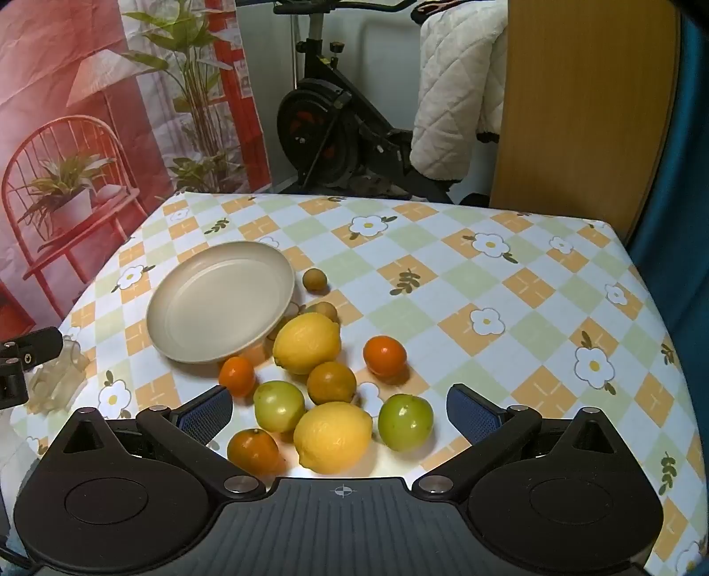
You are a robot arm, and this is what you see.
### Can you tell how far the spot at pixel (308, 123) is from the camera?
47.2 in

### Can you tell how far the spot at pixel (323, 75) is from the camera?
39.7 in

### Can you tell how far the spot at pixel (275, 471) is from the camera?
10.2 in

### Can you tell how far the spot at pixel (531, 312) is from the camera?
13.3 in

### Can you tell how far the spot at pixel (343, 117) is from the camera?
42.6 in

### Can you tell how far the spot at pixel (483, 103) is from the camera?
24.1 in

